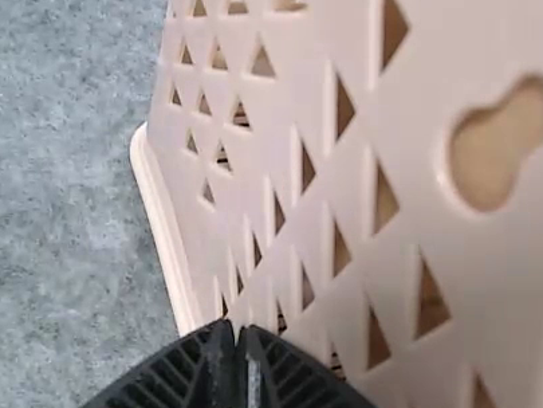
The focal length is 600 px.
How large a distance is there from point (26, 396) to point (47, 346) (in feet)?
0.05

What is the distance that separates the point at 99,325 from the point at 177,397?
0.265 feet

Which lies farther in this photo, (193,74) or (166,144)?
(166,144)

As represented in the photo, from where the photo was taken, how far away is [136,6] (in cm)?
24.6

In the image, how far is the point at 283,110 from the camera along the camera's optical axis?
117 mm

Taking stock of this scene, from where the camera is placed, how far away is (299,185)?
11.5 centimetres

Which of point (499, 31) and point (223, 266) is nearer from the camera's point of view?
point (499, 31)

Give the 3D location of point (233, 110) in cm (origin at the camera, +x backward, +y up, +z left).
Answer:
(-14.0, 2.1, 0.9)

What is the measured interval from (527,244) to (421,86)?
0.03 m

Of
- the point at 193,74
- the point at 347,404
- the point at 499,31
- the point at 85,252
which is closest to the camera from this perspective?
the point at 499,31

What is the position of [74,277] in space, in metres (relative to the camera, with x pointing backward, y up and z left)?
(-0.183, -0.022, 0.059)

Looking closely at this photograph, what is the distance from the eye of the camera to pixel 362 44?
92 mm

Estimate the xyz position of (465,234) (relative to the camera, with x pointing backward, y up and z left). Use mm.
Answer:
(-78, -4, -25)

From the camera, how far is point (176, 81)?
17.4 centimetres

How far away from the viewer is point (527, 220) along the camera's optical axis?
70 millimetres

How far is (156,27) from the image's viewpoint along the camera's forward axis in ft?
0.80

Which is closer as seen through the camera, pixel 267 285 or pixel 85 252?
pixel 267 285

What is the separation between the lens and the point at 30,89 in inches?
8.38

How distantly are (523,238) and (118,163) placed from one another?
6.29 inches

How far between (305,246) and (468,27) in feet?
0.18

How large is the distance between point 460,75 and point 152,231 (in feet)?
0.46

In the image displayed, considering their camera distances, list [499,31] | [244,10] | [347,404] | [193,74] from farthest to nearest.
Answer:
[193,74]
[244,10]
[347,404]
[499,31]

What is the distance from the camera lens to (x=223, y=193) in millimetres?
154
